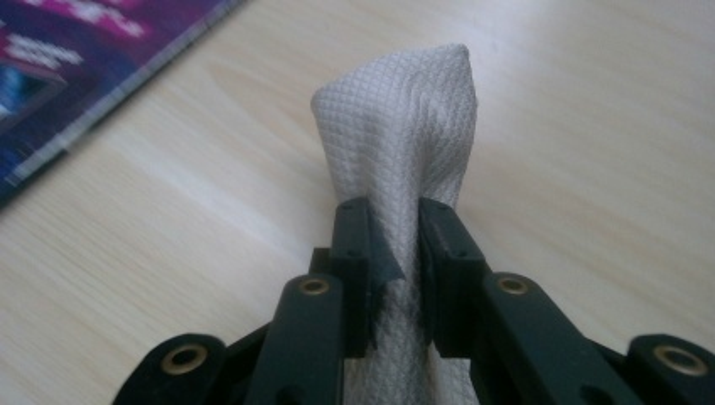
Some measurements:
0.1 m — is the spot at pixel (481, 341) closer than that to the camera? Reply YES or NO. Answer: YES
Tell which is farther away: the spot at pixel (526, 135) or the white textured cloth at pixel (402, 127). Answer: The spot at pixel (526, 135)
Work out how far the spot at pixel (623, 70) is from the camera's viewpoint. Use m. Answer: 0.231 m
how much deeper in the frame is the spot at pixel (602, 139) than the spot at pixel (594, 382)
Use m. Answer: 0.152 m
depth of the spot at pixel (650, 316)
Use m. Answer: 0.153 m
